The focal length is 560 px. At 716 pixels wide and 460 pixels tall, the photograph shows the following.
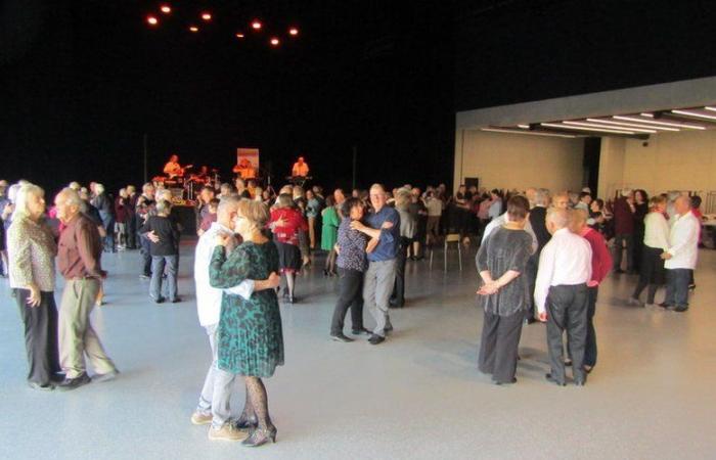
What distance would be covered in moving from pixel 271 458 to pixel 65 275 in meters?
2.02

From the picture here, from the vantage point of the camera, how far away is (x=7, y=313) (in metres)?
6.05

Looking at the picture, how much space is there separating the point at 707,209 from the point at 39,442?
21.9 metres

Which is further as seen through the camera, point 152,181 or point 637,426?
point 152,181

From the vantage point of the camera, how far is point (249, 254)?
297cm

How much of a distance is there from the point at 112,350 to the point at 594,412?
3.91m

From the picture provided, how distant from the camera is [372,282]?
5391 millimetres

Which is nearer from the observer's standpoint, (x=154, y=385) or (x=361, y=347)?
(x=154, y=385)

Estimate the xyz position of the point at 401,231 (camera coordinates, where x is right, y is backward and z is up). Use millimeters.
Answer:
(590, -7637, -21)

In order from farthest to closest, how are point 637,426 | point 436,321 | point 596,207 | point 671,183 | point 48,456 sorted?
1. point 671,183
2. point 596,207
3. point 436,321
4. point 637,426
5. point 48,456

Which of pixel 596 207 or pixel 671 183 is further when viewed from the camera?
pixel 671 183

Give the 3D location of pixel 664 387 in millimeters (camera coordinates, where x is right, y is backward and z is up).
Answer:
(2368, -4352, -1222)

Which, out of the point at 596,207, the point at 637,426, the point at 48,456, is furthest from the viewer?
the point at 596,207

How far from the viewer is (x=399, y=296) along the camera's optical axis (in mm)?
6840

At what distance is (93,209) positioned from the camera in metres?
8.73

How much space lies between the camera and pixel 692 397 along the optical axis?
13.7 feet

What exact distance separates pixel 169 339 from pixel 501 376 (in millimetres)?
2991

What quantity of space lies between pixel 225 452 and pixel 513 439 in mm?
1718

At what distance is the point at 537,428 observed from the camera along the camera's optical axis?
3582 millimetres

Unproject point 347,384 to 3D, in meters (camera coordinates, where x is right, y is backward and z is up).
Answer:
(-0.08, -4.22, -1.16)

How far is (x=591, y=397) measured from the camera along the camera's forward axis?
13.5ft

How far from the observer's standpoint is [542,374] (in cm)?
458

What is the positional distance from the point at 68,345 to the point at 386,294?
2.68 m
